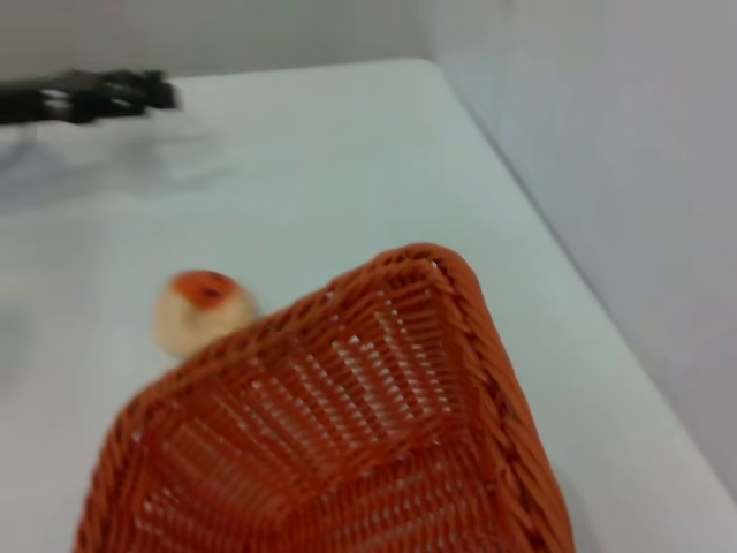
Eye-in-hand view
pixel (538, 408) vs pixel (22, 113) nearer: pixel (538, 408)
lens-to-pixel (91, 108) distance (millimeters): 566
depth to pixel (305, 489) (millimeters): 401
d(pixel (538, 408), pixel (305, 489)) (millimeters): 160
